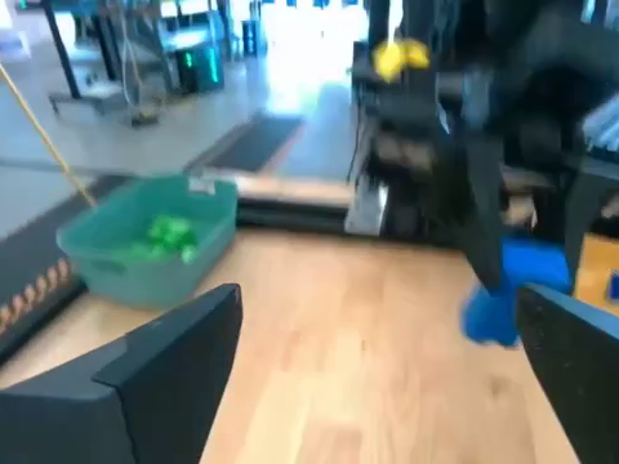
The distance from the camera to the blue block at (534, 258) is 20.1 cm.
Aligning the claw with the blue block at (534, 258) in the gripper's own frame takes 8.3 cm to the right and 2.3 cm down.
